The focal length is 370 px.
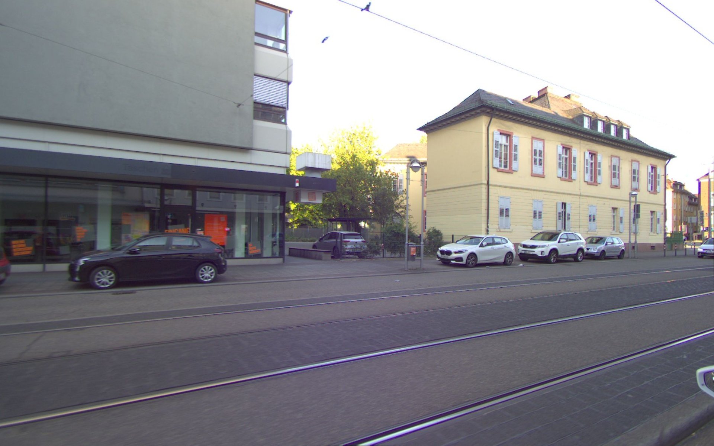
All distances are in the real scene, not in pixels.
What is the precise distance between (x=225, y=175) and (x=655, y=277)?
590 inches

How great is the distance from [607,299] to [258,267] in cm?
1123

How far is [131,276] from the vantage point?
10.0 meters

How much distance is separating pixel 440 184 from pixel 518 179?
520 cm

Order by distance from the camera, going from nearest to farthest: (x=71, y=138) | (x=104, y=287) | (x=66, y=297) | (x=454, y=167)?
(x=66, y=297)
(x=104, y=287)
(x=71, y=138)
(x=454, y=167)

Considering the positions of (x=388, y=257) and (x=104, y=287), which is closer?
(x=104, y=287)

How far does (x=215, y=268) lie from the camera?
11.1 m

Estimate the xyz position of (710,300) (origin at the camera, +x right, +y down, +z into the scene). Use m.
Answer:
(7.35, 1.51, 7.67)

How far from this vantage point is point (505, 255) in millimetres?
18210

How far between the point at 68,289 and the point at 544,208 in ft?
88.8

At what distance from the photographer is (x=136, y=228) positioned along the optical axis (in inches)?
549

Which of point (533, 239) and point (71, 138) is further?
point (533, 239)

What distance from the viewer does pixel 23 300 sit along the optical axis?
25.3ft

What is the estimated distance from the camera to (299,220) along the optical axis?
72659mm

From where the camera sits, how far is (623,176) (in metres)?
32.3

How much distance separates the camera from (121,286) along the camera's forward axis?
9729mm

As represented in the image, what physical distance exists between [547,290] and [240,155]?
12.7 meters

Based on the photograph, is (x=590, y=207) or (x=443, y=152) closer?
(x=443, y=152)

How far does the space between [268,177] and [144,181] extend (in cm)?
469

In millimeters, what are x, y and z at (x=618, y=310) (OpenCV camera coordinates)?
(4666, 1470, 6609)

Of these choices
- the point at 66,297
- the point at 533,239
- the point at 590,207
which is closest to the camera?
the point at 66,297

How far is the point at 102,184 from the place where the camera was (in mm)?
13517

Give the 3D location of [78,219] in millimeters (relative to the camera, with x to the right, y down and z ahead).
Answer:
(-11979, -265, 15575)
